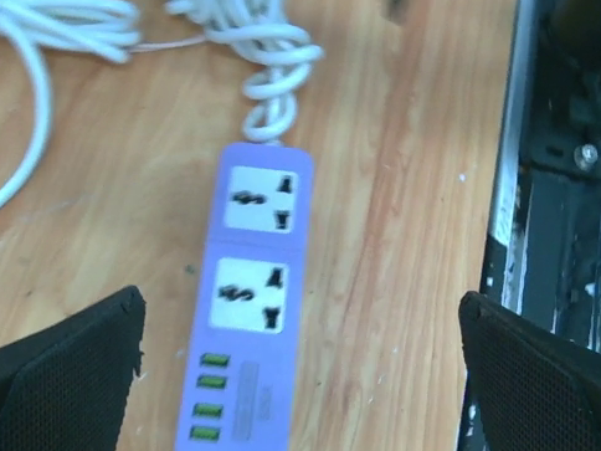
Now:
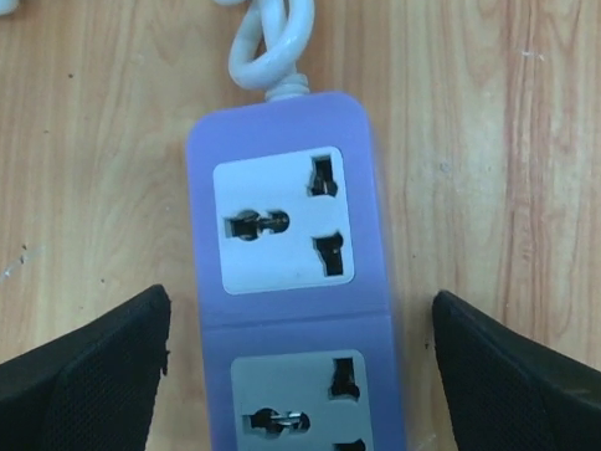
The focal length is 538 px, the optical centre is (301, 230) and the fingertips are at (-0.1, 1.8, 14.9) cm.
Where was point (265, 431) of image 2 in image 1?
[228, 296]
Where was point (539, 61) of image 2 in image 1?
[392, 171]
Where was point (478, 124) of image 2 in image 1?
[359, 191]
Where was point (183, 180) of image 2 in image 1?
[199, 177]
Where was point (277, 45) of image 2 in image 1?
[274, 124]
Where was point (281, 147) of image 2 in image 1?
[269, 166]
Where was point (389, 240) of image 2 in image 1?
[309, 224]
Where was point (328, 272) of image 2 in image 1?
[279, 227]
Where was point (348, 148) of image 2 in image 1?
[301, 175]
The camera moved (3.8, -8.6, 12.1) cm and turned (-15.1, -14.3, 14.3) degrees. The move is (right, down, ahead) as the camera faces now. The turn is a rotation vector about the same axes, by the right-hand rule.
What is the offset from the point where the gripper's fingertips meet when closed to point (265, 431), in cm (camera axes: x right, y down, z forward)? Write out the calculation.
Same point in image 1: (228, 296)
Lens distortion: small
Without the rotation = (228, 296) rotated by (15.1, 14.3, -14.3) degrees = (363, 153)
Shift in y = 153 - 431 = -278 px
Pixels from centre = 153 - 230 = -77 px
Depth = (focal length * move down - pixels from centre * move ahead) / shift = (538 * (-8.6) - (-77) * 12.1) / (-278) = (-4626.8 - (-931.7)) / (-278) = -3695.1 / (-278) = 13.3 cm
Right of the camera = (x - centre x) * depth / focal length = (265 - 301) * 13.3 / 538 = -0.9 cm
Down from the camera = (y - centre y) * depth / focal length = (431 - 230) * 13.3 / 538 = 5.0 cm
Offset = (right, down, depth) - fingertips = (-0.9, 5.0, 13.3) - (-0.1, 1.8, 14.9) = (-0.8, 3.2, -1.6) cm
Between the fingers? maybe
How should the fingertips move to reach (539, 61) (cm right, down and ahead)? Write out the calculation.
Same point in image 1: (392, 171)
Lens distortion: small
Without the rotation = (392, 171) rotated by (15.1, 14.3, -14.3) degrees = (511, -34)
Shift in y = -34 - 61 = -95 px
Pixels from centre = -34 - 230 = -264 px
Depth = (focal length * move down - pixels from centre * move ahead) / shift = (538 * (-8.6) - (-264) * 12.1) / (-95) = (-4626.8 - (-3194.4)) / (-95) = -1432.4 / (-95) = 15.1 cm
Right of the camera = (x - centre x) * depth / focal length = (539 - 301) * 15.1 / 538 = 6.7 cm
Down from the camera = (y - centre y) * depth / focal length = (61 - 230) * 15.1 / 538 = -4.7 cm
Offset = (right, down, depth) - fingertips = (6.7, -4.7, 15.1) - (-0.1, 1.8, 14.9) = (6.8, -6.5, 0.2) cm
Between the fingers? no
